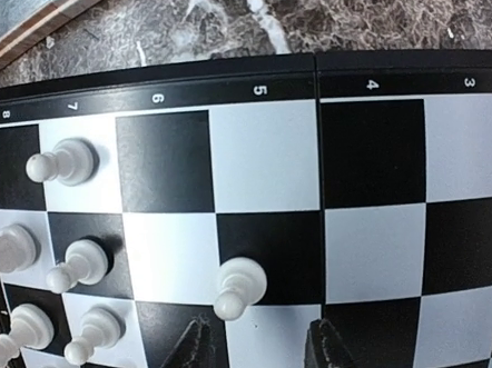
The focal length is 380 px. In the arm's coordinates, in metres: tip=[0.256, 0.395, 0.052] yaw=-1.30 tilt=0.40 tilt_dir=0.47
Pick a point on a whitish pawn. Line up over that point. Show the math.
Whitish pawn: pixel (31, 327)
Spot straight below the gripper: (265, 302)
Error right in the image ≈ -0.088 m
Error up in the image ≈ -0.018 m
Image right, in the arm's axes = (cos(yaw), sin(yaw)) = (cos(-1.30), sin(-1.30)) = (0.267, -0.964)
Image up, in the arm's axes = (-sin(yaw), cos(yaw)) = (0.964, 0.267)
Move = error right * image right + error up * image up = -0.088 * (0.267, -0.964) + (-0.018) * (0.964, 0.267) = (-0.041, 0.080) m
Target = tip + move = (0.256, 0.395) + (-0.041, 0.080) = (0.215, 0.475) m
Distance to move = sqrt((-0.041)^2 + 0.080^2) = 0.090 m
Lined up already (within 0.02 m)? 0.090 >= 0.02, so no
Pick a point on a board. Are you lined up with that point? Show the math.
Board: pixel (422, 199)
Spot straight below the gripper: (265, 302)
Error right in the image ≈ 0.048 m
Error up in the image ≈ 0.034 m
Image right, in the arm's axes = (cos(yaw), sin(yaw)) = (cos(-1.30), sin(-1.30)) = (0.267, -0.964)
Image up, in the arm's axes = (-sin(yaw), cos(yaw)) = (0.964, 0.267)
Move = error right * image right + error up * image up = 0.048 * (0.267, -0.964) + 0.034 * (0.964, 0.267) = (0.046, -0.037) m
Target = tip + move = (0.256, 0.395) + (0.046, -0.037) = (0.302, 0.358) m
Distance to move = sqrt(0.046^2 + (-0.037)^2) = 0.059 m
Lined up (within 0.02 m)? 0.059 >= 0.02, so no
